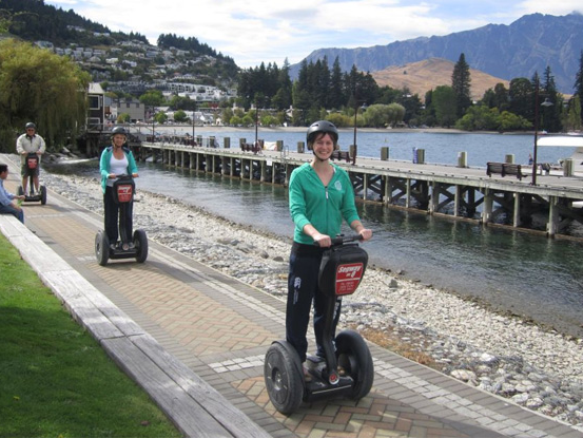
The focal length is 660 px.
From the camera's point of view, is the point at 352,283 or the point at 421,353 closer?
the point at 352,283

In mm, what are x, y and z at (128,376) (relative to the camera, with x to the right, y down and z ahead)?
(-1306, 1255, 5287)

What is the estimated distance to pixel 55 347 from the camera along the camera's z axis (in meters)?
5.67

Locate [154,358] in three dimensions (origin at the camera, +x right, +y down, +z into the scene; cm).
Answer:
(-115, 117, 557)

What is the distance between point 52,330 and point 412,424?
11.2 ft

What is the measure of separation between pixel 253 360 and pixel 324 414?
132 centimetres

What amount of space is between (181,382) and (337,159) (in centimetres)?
3601

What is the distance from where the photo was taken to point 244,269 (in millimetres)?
12538

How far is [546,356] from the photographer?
410 inches

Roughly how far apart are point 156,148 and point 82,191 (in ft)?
121

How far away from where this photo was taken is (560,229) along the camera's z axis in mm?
24678

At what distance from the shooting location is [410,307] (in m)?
13.0

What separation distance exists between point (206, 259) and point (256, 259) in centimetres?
240

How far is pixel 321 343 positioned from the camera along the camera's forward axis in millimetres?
5163

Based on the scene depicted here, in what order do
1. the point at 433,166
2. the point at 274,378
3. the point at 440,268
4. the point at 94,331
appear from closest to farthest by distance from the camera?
the point at 274,378
the point at 94,331
the point at 440,268
the point at 433,166

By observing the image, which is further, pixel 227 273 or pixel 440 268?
pixel 440 268

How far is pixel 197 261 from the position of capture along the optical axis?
38.7ft

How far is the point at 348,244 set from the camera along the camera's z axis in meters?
4.87

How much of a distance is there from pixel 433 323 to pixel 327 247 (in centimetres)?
754

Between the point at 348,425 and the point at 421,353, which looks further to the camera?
the point at 421,353

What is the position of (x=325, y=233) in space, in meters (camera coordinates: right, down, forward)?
(0.26, 0.11, 5.10)

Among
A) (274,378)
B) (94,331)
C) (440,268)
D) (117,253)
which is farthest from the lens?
(440,268)

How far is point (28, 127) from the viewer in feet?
53.9
